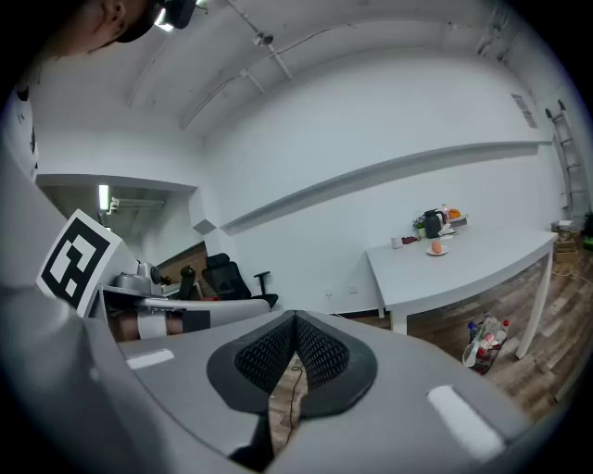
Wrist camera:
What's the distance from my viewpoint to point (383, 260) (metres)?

0.798

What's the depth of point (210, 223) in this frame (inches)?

65.0

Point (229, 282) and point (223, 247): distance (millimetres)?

468

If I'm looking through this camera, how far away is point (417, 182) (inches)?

39.7

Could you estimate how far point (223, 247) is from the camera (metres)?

1.730

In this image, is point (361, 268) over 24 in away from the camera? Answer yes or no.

yes

